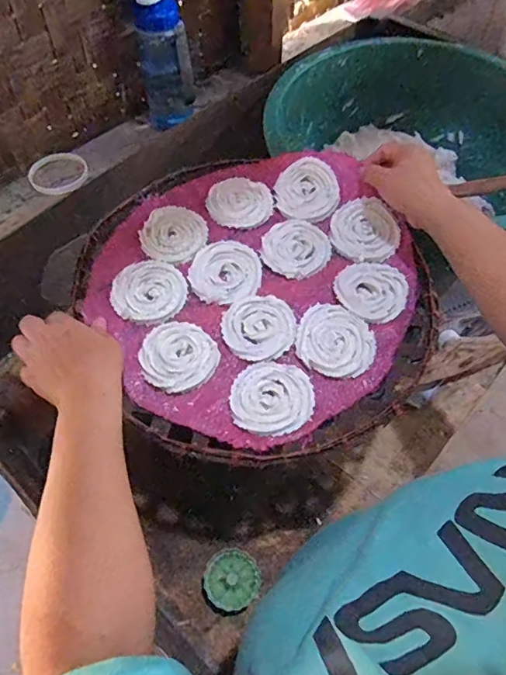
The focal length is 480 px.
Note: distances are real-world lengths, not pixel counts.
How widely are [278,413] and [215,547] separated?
23.1 centimetres

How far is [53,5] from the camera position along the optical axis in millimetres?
632

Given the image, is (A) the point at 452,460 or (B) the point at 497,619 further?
(A) the point at 452,460

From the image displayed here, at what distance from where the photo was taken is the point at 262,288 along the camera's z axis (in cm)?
52.2

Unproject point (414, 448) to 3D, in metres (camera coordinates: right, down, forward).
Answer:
(0.214, 0.148, 0.644)

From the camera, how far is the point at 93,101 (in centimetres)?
77.3

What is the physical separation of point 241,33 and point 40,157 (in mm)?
403

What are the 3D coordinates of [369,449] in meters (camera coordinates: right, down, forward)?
(0.154, 0.148, 0.639)

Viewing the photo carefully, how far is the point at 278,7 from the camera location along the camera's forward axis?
790 millimetres

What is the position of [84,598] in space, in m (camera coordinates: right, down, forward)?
(-0.099, 0.154, 0.285)

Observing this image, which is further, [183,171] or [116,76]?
[116,76]

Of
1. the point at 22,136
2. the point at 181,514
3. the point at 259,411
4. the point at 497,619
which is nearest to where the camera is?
the point at 497,619

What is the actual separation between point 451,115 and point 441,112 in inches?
0.78

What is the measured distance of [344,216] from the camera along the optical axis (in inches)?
22.11

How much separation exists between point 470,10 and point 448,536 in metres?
1.378

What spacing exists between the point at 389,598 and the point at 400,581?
0.015m

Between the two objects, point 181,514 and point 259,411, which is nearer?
point 259,411

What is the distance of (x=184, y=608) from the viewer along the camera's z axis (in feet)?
1.790

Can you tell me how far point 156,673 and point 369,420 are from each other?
273mm

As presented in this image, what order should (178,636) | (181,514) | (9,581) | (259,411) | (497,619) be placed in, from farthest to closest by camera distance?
(181,514)
(178,636)
(259,411)
(9,581)
(497,619)

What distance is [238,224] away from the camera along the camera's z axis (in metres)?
0.567

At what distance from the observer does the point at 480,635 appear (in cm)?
23.6

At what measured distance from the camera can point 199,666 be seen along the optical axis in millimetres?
516
